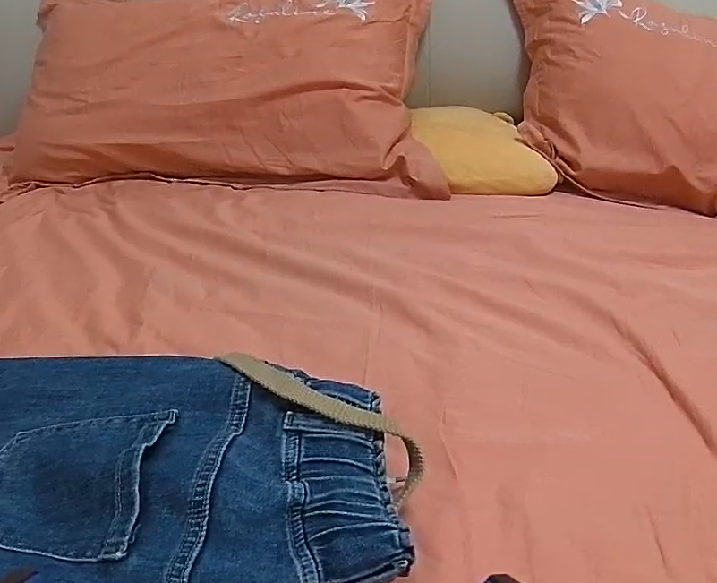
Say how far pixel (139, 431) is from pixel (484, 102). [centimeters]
92.6 cm
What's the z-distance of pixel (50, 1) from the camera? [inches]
41.0 in
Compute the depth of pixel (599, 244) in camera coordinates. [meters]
0.855 m
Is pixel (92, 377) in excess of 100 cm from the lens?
no
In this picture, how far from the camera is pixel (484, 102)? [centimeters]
113.5 cm
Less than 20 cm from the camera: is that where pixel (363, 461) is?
no
